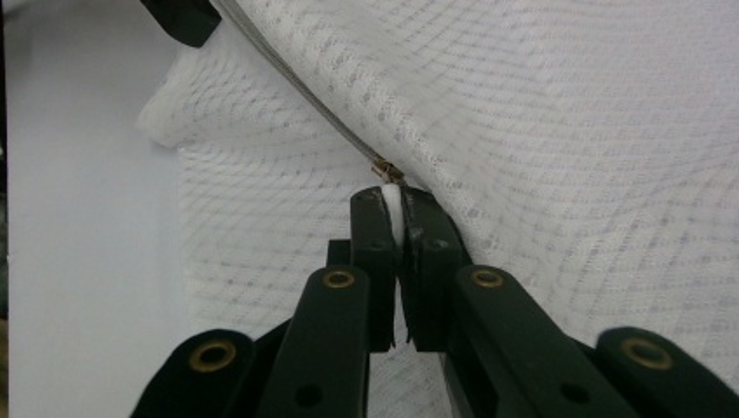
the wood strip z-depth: not in the image
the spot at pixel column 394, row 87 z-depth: 9.8 centimeters
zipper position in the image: column 333, row 122
